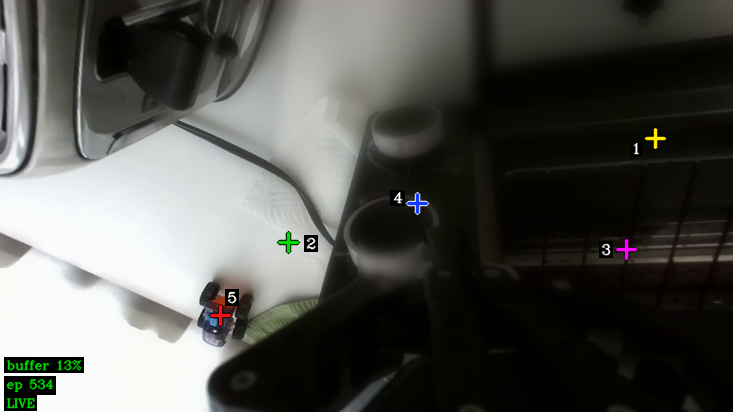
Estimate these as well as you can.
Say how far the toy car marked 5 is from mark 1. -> 15.8 inches
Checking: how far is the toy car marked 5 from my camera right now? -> 17.2 inches
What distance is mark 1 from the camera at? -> 9.1 inches
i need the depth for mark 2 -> 16.4 inches
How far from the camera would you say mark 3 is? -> 10.0 inches
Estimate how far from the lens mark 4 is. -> 7.5 inches
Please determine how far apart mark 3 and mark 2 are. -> 11.2 inches
